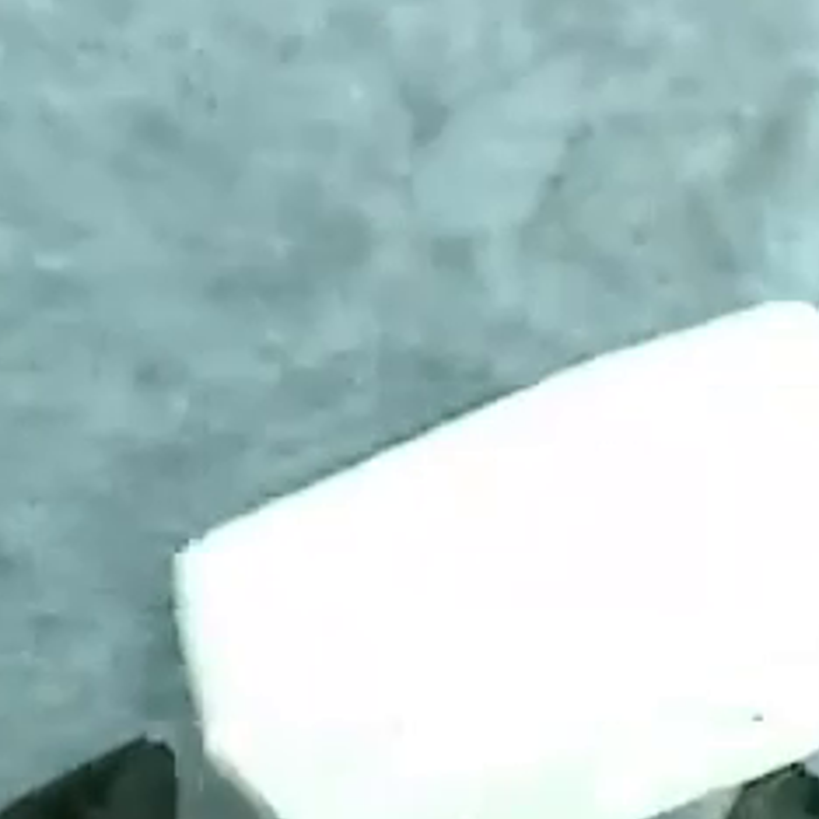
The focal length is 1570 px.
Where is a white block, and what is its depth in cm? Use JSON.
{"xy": [575, 607], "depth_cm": 10.6}
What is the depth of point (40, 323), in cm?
11.6
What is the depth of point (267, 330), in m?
0.117
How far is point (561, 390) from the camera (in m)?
0.109
